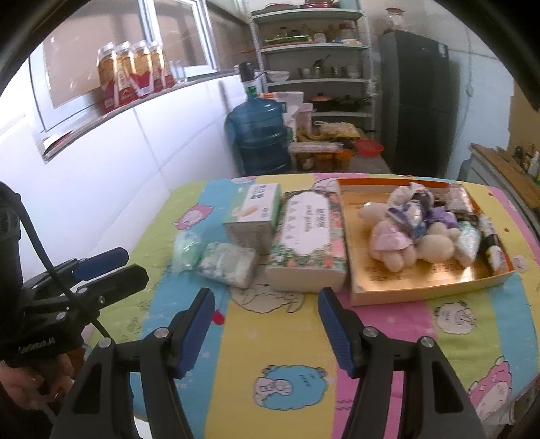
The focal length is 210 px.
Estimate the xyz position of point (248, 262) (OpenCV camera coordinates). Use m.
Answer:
(-0.025, 0.034, 0.269)

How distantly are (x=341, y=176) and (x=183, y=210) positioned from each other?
13.79 inches

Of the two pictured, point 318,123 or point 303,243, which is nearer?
point 303,243

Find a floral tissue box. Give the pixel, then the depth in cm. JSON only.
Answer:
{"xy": [309, 243], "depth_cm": 22.3}

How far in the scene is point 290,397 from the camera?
16.2 cm

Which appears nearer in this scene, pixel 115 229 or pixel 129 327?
pixel 129 327

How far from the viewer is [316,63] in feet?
4.828

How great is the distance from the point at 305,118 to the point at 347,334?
144.2 centimetres

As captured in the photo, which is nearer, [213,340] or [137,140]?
[213,340]

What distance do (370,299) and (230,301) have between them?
0.172m

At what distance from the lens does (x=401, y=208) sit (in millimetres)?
236

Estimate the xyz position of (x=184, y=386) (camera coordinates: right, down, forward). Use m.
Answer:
(-0.097, 0.175, 0.180)

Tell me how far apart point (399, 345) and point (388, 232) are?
19.9cm

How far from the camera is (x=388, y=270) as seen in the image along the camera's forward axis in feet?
0.769

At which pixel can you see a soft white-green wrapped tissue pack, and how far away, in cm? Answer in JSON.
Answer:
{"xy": [228, 265], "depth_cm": 27.0}

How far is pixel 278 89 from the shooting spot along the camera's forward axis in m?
1.664

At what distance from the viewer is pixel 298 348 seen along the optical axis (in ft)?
0.653

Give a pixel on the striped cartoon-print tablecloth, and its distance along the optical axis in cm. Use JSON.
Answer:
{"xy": [287, 365], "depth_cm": 18.8}

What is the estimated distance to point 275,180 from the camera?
0.443 m

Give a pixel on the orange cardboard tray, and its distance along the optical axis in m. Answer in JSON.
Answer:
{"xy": [422, 287], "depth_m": 0.178}

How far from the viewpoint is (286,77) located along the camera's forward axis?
1455 millimetres
